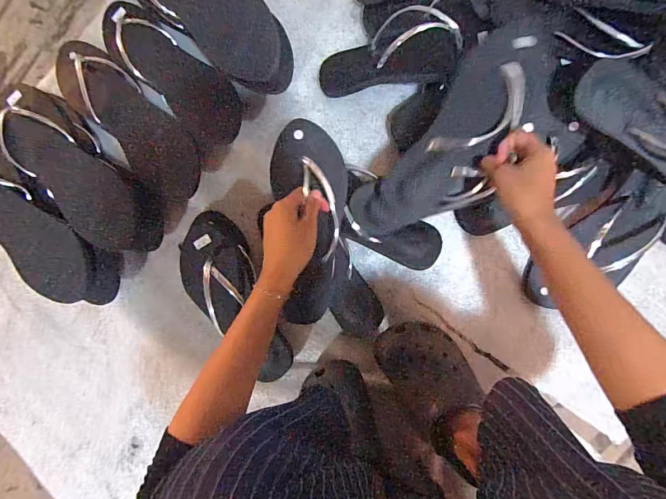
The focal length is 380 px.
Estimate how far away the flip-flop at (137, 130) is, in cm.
58.8
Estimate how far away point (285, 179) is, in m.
0.467
